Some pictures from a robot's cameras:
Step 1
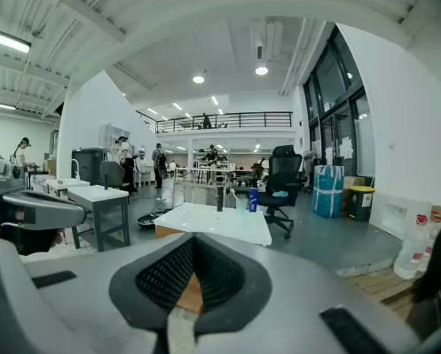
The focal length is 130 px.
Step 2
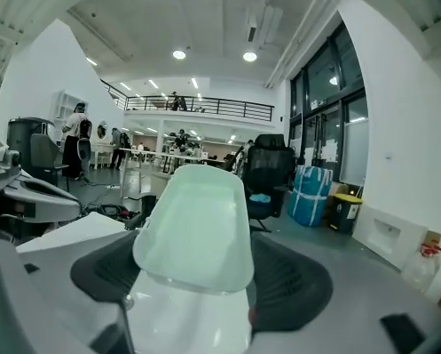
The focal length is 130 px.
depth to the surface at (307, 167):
194 cm
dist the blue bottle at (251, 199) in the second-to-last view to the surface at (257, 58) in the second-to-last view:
496 cm
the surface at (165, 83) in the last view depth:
534 cm
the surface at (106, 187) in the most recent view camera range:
186 cm
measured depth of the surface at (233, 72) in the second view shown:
502 cm
